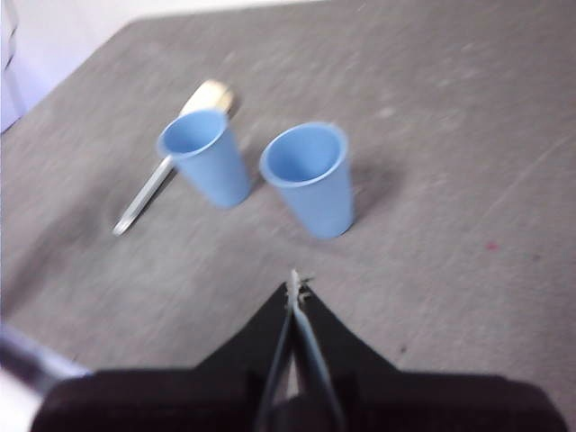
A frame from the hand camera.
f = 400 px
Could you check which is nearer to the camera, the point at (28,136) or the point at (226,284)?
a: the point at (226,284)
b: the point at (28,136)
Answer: a
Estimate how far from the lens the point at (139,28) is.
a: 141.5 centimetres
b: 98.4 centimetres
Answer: b
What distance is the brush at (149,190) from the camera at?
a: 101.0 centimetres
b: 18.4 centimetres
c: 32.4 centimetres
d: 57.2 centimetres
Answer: d
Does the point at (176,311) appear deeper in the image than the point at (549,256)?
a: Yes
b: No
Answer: a
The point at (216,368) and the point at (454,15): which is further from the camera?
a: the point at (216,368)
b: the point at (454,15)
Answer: b
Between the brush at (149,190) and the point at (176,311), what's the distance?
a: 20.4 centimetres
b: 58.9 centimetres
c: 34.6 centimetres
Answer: a
